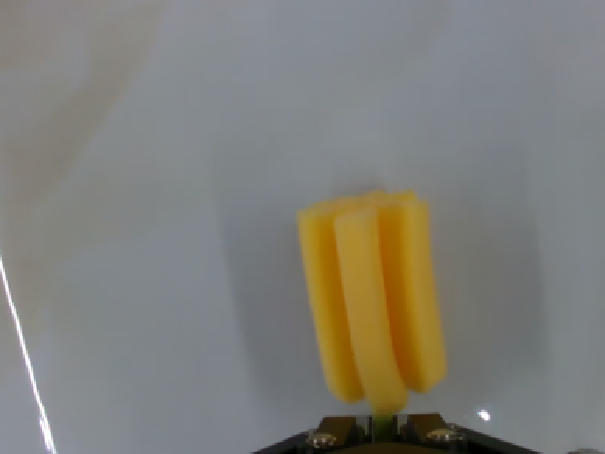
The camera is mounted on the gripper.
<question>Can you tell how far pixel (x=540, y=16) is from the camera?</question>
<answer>The range from the camera to pixel (x=540, y=16) is 25.0 cm.</answer>
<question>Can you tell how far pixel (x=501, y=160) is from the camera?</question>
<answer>The range from the camera to pixel (x=501, y=160) is 25.7 cm.</answer>
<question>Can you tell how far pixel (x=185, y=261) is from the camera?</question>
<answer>The range from the camera to pixel (x=185, y=261) is 28.5 cm.</answer>
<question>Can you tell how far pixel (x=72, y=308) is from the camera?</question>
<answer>The range from the camera to pixel (x=72, y=308) is 29.6 cm.</answer>
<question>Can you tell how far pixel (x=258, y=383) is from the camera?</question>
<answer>The range from the camera to pixel (x=258, y=383) is 28.4 cm.</answer>
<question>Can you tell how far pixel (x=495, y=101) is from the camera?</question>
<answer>The range from the camera to pixel (x=495, y=101) is 25.6 cm.</answer>
